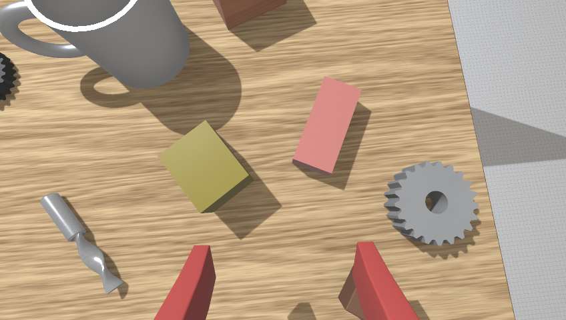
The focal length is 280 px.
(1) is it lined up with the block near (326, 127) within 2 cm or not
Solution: No.
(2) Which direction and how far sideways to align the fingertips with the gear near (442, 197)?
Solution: 11.1 cm to the right.
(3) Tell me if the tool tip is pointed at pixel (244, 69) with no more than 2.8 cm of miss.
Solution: No.
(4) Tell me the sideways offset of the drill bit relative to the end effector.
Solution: 14.5 cm to the left.
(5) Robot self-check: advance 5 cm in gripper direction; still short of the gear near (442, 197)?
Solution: Yes.
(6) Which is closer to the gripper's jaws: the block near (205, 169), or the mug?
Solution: The block.
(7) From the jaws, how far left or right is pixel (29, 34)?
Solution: 20.9 cm to the left.
